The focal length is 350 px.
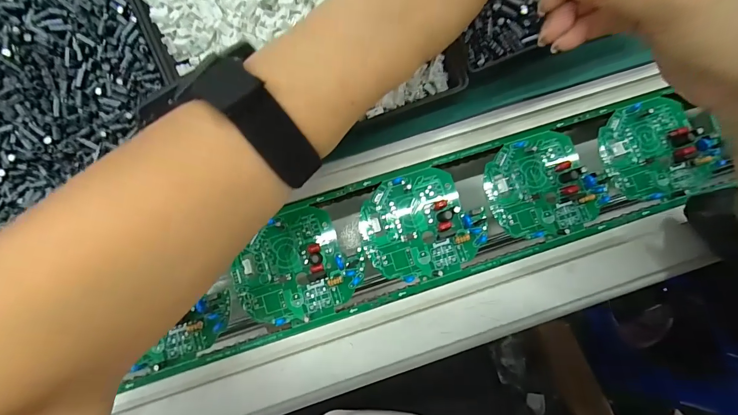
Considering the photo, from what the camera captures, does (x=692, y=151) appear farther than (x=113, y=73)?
Yes

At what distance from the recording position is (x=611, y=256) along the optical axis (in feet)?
0.863

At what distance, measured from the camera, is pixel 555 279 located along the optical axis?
0.261 metres

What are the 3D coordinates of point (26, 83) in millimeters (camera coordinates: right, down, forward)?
(-214, -78, 218)

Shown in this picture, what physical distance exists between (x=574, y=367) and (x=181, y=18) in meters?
0.881

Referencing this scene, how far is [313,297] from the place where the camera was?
265 mm

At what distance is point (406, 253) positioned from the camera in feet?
0.891

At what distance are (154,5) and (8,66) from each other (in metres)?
0.095

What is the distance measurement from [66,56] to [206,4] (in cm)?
9.6

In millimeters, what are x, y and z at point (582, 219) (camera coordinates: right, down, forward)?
(171, 9, 279)

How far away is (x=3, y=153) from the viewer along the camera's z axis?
0.223 m

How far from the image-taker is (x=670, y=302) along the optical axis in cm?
87.7

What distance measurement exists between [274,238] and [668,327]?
104.4 cm

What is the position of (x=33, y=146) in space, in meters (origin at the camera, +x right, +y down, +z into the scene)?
(-0.215, -0.039, 0.224)

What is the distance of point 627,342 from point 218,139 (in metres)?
1.186

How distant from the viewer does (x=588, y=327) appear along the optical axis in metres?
0.710

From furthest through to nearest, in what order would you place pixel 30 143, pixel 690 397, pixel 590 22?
pixel 690 397 > pixel 30 143 > pixel 590 22

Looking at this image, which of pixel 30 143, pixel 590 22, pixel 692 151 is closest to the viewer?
pixel 590 22

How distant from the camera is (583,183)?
27.9cm

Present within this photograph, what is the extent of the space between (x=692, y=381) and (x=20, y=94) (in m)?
1.235

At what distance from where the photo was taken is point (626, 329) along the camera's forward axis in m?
0.955

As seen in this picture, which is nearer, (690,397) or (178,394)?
(178,394)

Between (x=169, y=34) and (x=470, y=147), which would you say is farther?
(x=470, y=147)
